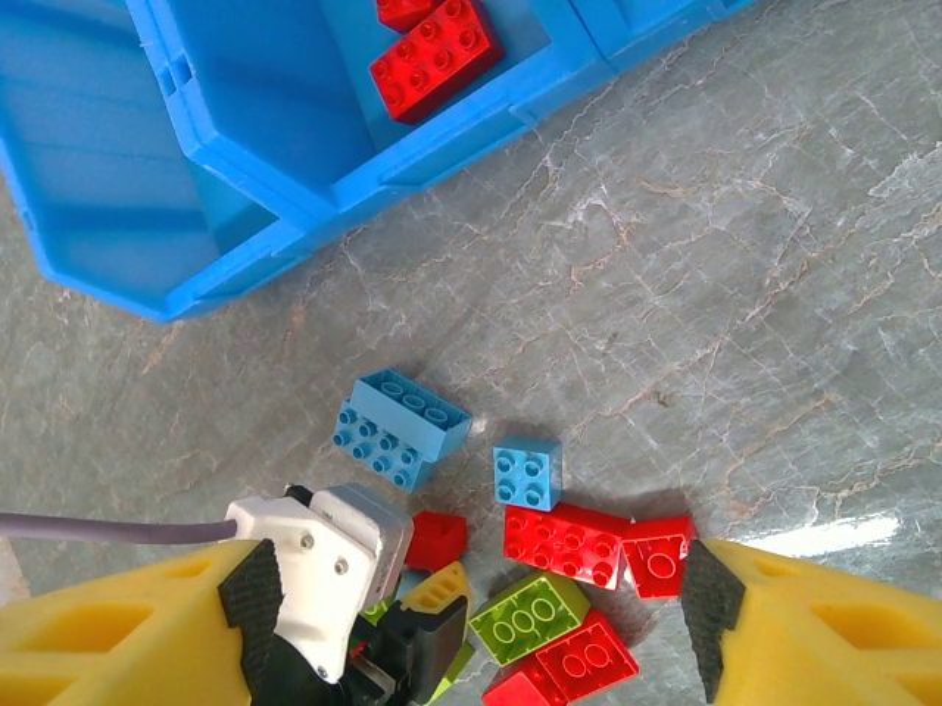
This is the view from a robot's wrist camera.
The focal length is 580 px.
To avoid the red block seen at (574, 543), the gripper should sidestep left.
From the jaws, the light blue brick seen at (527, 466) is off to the right as seen in the photo.
